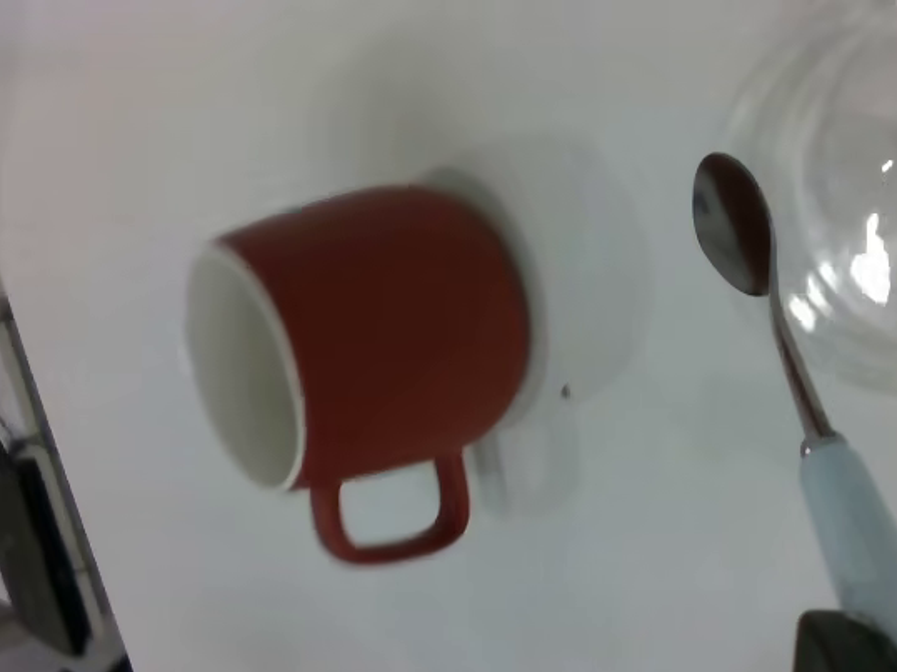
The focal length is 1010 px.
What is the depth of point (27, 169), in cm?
69.1
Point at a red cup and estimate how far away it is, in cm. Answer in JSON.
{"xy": [357, 324], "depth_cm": 28.7}
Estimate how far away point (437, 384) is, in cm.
30.6
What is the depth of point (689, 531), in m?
0.304
